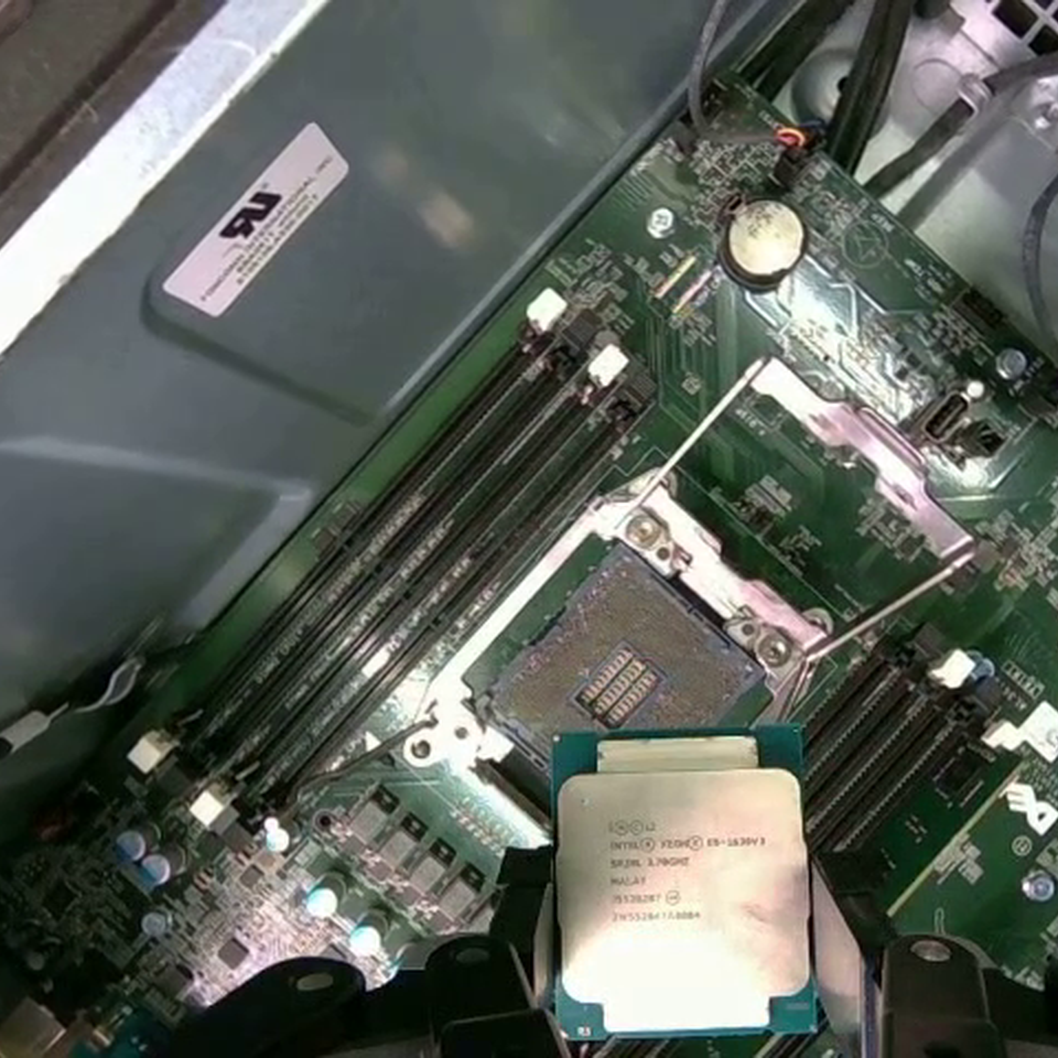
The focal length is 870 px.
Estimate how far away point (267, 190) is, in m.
0.117
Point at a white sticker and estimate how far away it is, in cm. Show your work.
Position in the image: (303, 177)
Opposite edges: (188, 303), (331, 144)
Apparent span = sqrt((331 - 188)**2 + (303 - 144)**2) = 214 px
Real span ~ 3.0 cm
Distance = focal length * real span / apparent span = 870 * 3.0 / 214 = 12.2 cm
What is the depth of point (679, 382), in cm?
23.2
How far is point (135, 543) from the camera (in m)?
0.167
